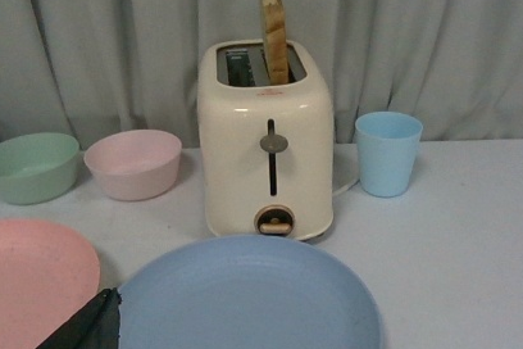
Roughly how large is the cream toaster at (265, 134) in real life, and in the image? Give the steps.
Actual span ≈ 19.1 cm
Edge pixels: (265, 60), (265, 234)
Span in the image = 234 − 60 = 174 px
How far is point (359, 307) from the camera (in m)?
0.435
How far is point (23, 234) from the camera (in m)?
0.539
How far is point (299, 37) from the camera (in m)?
0.623
